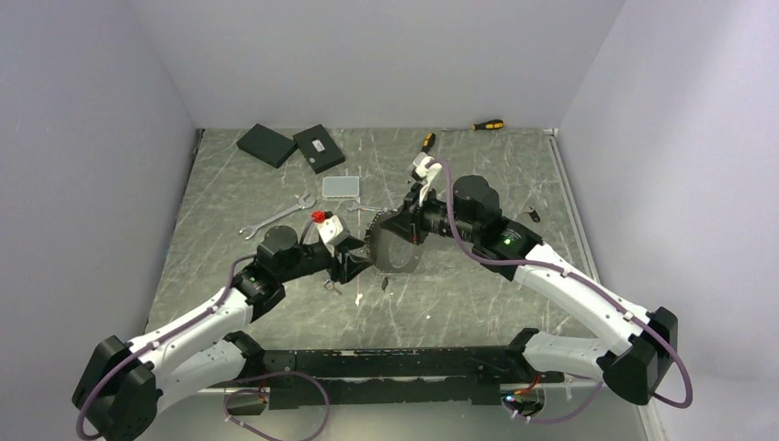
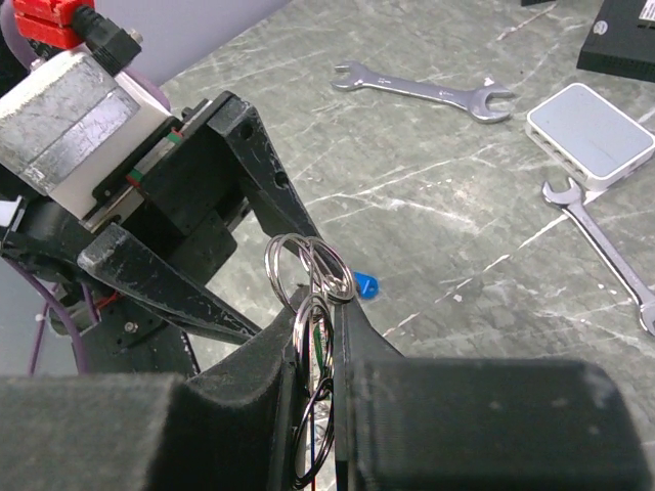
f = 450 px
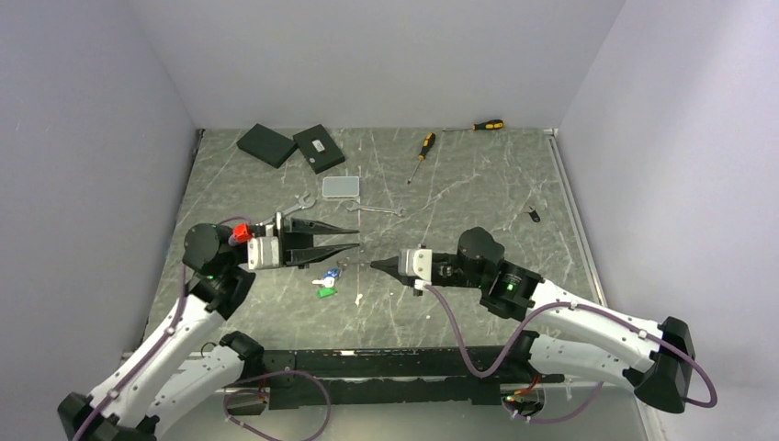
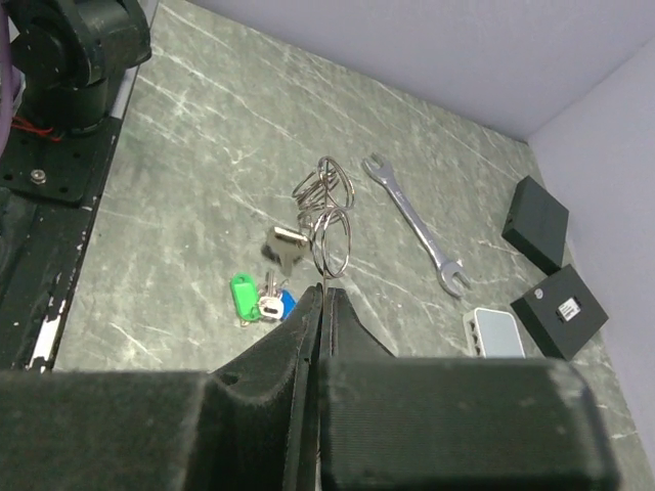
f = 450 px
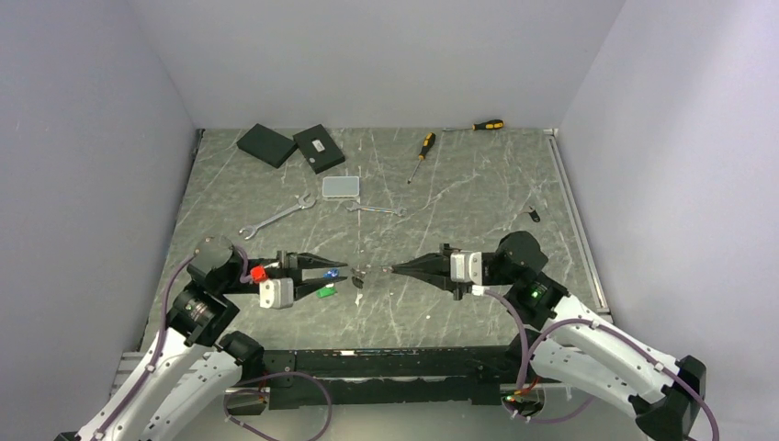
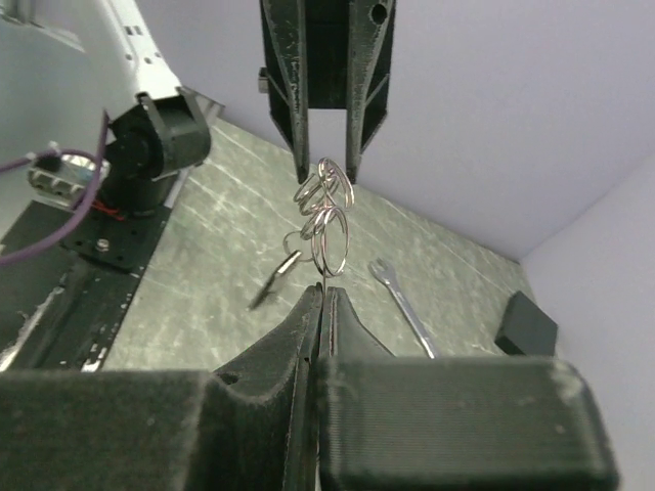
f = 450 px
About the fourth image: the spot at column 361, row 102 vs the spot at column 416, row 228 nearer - the spot at column 416, row 228
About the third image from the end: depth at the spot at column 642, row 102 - 27.3 inches
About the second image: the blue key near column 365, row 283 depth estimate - 17.1 inches
